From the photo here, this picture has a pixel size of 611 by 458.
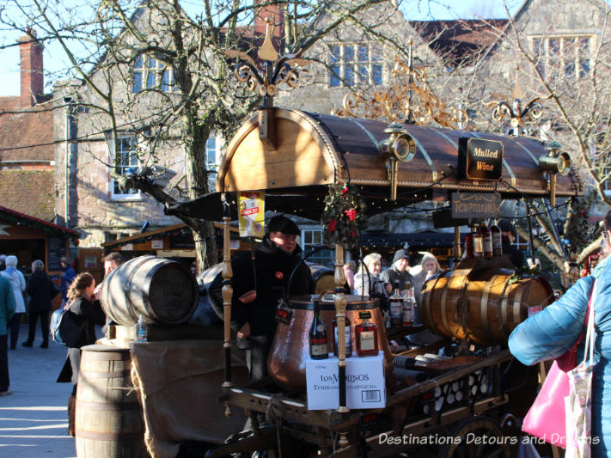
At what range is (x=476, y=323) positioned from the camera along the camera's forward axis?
17.0 feet

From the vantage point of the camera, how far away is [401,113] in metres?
5.45

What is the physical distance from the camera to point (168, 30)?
8897 mm

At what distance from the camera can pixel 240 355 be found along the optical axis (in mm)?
5516

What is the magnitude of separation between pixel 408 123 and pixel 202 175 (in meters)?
4.49

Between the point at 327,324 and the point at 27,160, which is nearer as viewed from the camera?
the point at 327,324

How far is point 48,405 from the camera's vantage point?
7640mm

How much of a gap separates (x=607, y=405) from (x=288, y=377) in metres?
2.11

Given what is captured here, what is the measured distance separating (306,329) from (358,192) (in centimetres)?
96

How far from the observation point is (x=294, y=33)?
951 cm

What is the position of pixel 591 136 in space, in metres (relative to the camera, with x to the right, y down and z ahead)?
(5.16, -1.67, 11.62)

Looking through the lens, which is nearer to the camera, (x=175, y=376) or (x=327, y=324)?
(x=327, y=324)

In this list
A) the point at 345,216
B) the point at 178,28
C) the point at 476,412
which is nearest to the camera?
the point at 345,216

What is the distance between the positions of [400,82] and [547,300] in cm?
225

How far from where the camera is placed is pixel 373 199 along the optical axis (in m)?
5.91

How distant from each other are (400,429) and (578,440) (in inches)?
67.4

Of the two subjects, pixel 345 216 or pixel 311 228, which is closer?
pixel 345 216

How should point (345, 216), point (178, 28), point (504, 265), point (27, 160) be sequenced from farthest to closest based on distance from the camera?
1. point (27, 160)
2. point (178, 28)
3. point (504, 265)
4. point (345, 216)

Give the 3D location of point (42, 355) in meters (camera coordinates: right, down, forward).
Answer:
(-4.65, 2.24, 11.19)

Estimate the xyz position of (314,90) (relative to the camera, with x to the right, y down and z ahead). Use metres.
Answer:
(0.27, -3.94, 18.18)

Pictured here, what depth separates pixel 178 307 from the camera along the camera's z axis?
5368 mm

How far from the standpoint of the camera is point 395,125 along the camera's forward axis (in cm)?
428

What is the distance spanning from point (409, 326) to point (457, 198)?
1578 mm
